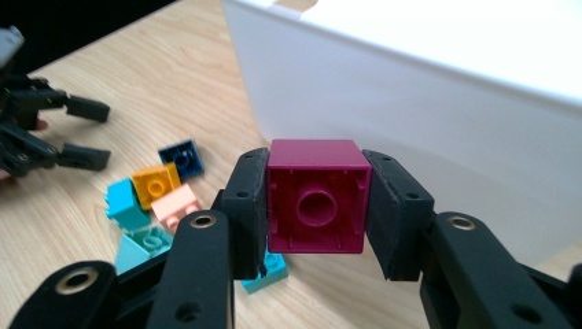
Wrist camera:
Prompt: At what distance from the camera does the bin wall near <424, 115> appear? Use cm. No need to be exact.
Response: approximately 13 cm

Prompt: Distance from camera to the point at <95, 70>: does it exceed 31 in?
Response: no

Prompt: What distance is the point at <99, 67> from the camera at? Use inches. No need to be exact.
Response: approximately 17 in

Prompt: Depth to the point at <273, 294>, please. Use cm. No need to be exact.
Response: approximately 21 cm

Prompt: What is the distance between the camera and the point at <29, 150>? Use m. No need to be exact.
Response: approximately 0.25 m

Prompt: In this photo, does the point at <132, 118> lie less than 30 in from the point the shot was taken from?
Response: yes

